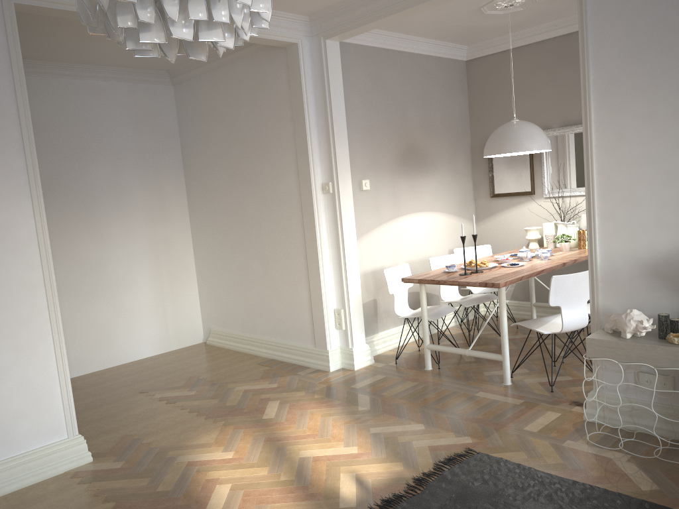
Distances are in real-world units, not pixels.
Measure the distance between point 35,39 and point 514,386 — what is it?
4.33 meters

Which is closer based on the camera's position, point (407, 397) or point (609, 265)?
point (609, 265)

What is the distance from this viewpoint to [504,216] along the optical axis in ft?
19.7

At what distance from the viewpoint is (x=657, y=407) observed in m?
3.13

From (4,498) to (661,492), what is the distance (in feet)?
10.6

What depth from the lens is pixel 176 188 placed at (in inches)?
237

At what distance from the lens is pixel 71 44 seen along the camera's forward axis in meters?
4.62

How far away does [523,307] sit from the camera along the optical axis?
598 cm

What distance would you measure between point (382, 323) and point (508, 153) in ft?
5.96

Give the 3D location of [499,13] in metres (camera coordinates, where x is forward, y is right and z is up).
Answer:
(4.84, 1.32, 2.06)

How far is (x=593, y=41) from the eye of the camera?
122 inches

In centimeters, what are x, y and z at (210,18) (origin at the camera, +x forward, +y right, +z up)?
(106, -23, 44)

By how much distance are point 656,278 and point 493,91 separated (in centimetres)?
337

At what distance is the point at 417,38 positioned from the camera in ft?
17.6

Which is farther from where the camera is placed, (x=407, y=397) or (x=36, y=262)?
(x=407, y=397)

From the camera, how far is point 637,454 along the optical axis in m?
2.94

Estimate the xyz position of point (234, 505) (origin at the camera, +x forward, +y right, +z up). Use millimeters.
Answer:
(2814, -503, -1157)

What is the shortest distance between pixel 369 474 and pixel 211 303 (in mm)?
3447

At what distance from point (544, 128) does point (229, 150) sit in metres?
2.97

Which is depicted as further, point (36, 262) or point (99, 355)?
point (99, 355)

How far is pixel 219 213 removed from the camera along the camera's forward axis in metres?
5.70

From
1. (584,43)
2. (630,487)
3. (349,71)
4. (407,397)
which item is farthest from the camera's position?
(349,71)

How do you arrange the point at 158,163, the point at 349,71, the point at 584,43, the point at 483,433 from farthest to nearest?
the point at 158,163 → the point at 349,71 → the point at 483,433 → the point at 584,43
